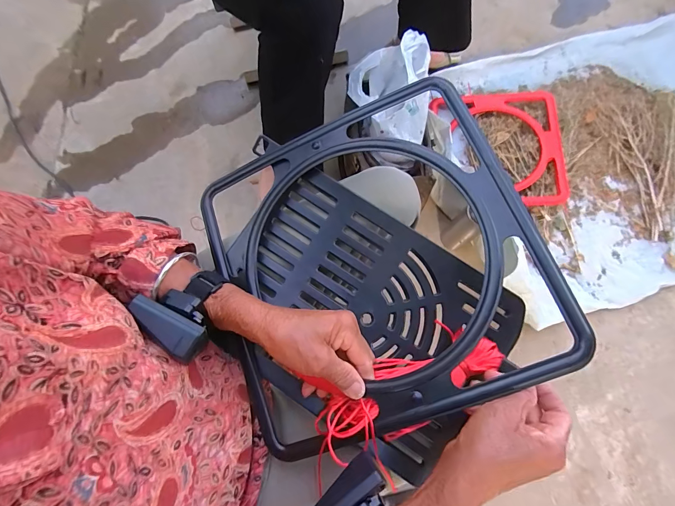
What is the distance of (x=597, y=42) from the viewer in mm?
1020

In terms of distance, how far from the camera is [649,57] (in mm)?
999

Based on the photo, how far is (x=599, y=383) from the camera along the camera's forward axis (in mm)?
788

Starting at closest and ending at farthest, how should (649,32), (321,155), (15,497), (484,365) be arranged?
(15,497) < (484,365) < (321,155) < (649,32)

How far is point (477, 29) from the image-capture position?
1.105 metres

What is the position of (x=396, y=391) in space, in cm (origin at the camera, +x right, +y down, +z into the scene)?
(5.6, 13.1, 30.7)

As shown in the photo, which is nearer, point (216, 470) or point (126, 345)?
point (126, 345)

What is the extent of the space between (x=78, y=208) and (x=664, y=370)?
1202 millimetres

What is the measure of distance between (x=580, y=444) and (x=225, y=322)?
88.5 centimetres

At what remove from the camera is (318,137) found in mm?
379

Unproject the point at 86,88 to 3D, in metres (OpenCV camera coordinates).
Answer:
(-0.848, -0.556, 1.097)

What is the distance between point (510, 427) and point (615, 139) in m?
1.023

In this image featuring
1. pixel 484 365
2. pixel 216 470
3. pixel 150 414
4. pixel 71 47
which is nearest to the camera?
pixel 150 414

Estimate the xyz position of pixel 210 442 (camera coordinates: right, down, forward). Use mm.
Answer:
(-117, 175, 299)

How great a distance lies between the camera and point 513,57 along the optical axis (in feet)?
3.268

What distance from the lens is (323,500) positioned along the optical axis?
26.8 cm

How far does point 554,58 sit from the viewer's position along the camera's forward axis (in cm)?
99.6

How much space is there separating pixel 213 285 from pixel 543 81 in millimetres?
1156

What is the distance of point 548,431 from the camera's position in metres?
0.270

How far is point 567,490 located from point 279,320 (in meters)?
0.873

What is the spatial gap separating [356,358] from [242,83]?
990 millimetres

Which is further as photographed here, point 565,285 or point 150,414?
point 565,285
